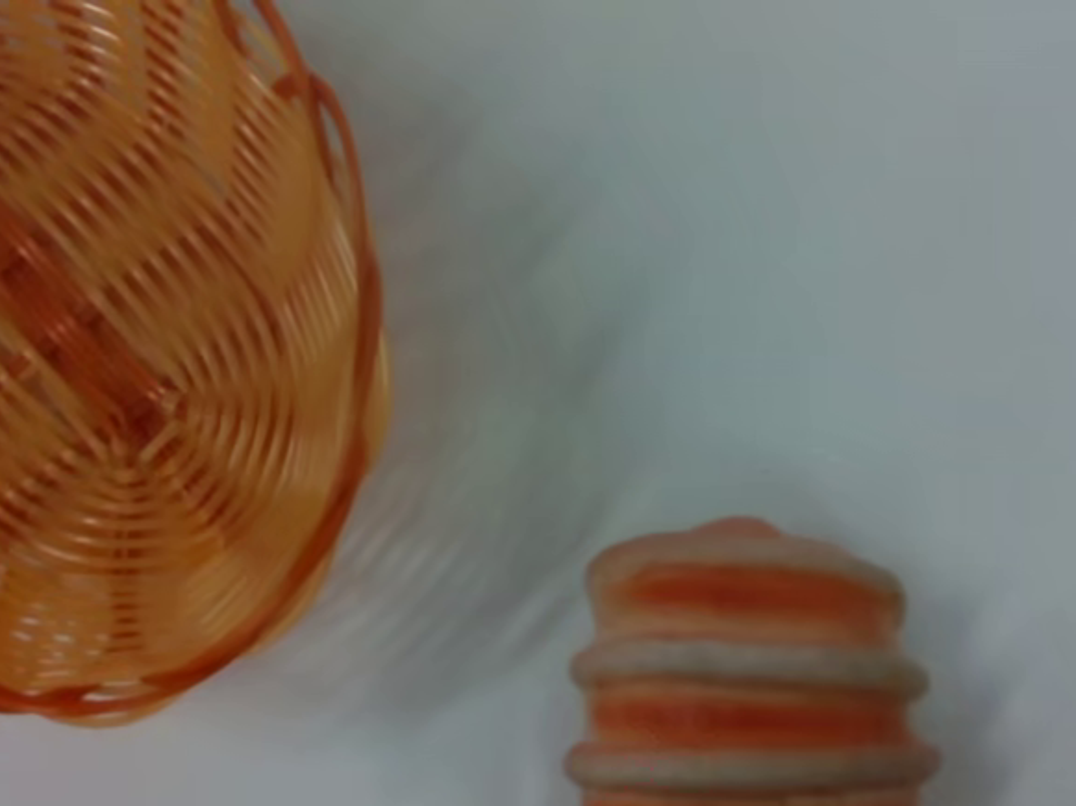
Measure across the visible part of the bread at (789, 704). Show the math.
Physical size ≈ 5.2 cm
Opposite edges: (586, 704), (912, 704)
Size in pixels = 912 - 586 = 326 px
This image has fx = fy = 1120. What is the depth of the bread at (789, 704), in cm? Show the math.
Depth = focal length × physical size / size in pixels = 1120 × 5.2 / 326 = 17.9 cm
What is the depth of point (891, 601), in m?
0.189
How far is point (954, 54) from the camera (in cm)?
23.3
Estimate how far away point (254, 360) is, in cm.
21.6
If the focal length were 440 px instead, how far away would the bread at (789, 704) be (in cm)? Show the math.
Depth = focal length × physical size / size in pixels = 440 × 5.2 / 326 = 7.0 cm
